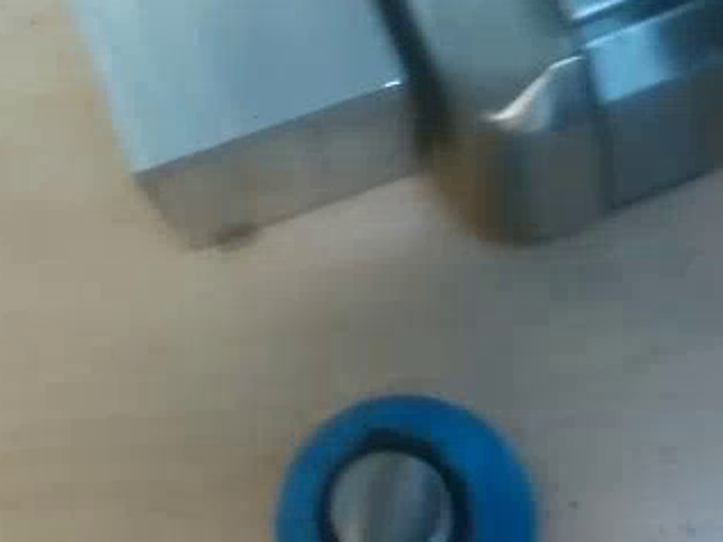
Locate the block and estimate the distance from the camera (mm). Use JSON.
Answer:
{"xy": [238, 39], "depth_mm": 254}

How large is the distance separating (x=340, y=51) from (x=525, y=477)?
92 millimetres

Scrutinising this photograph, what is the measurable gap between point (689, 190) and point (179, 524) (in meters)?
0.129

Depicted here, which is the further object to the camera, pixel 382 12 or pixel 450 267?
pixel 450 267

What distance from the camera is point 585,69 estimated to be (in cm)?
24.4

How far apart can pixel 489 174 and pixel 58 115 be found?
0.105 m

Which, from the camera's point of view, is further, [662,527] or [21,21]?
[21,21]

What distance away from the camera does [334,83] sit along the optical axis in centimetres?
25.1

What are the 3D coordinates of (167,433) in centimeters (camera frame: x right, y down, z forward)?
(-4.0, 3.4, 28.8)

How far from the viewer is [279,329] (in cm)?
29.3

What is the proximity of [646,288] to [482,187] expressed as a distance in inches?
2.08

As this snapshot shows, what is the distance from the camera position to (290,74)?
0.827 ft

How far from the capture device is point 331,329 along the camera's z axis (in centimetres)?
29.2

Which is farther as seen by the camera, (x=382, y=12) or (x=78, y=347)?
(x=78, y=347)

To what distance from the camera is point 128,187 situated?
0.302m

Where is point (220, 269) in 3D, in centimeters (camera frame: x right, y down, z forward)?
(-3.0, 0.0, 29.7)

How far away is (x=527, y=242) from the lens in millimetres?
283

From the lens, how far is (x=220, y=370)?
29.1cm

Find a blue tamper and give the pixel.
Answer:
(402, 527)
